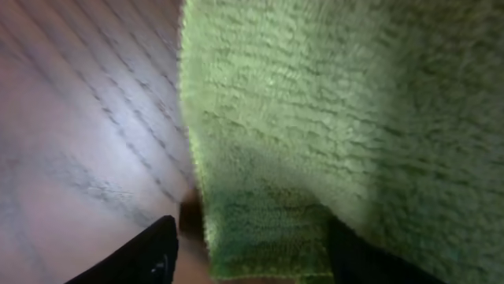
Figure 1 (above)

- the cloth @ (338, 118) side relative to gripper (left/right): right
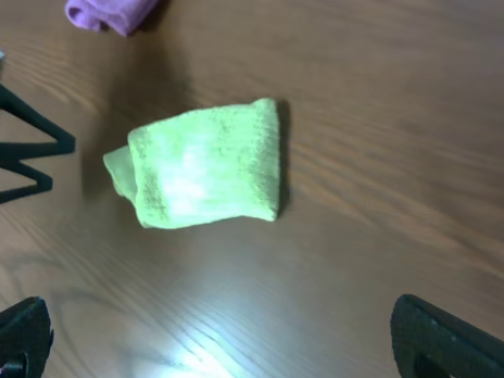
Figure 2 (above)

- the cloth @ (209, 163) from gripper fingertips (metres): 0.240
